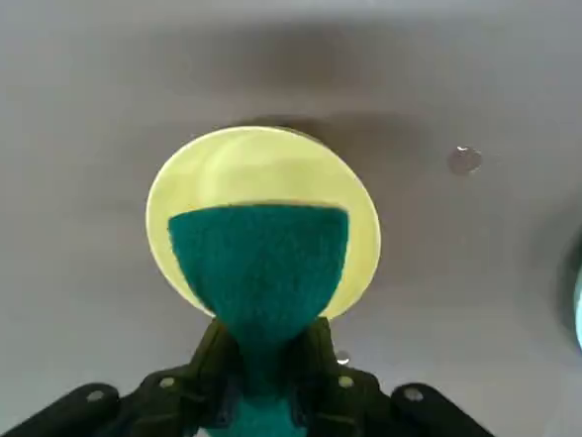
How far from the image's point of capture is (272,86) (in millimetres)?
202

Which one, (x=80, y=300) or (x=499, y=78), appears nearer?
(x=499, y=78)

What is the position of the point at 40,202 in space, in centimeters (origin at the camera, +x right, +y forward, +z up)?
(-16.6, 25.3, 1.1)

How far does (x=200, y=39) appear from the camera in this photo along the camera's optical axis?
0.194m

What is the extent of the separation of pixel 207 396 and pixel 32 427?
40mm

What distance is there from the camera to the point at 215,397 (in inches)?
4.18

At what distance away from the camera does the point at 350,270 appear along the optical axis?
8.06 inches

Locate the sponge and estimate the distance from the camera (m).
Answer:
[260,261], 0.121 m

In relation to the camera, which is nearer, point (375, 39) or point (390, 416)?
point (390, 416)

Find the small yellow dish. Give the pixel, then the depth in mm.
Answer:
[260,166], 215 mm

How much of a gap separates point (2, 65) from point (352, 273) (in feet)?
0.739

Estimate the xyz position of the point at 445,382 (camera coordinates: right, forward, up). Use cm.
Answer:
(11.7, 28.6, -12.3)

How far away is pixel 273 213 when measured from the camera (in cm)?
12.3

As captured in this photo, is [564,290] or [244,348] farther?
[564,290]

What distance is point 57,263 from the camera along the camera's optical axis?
27.6cm

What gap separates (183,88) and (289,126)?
0.200 ft

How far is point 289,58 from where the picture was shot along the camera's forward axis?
0.637 feet

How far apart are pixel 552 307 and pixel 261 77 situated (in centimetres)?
23.1

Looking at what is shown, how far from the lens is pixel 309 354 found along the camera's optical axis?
11.5cm
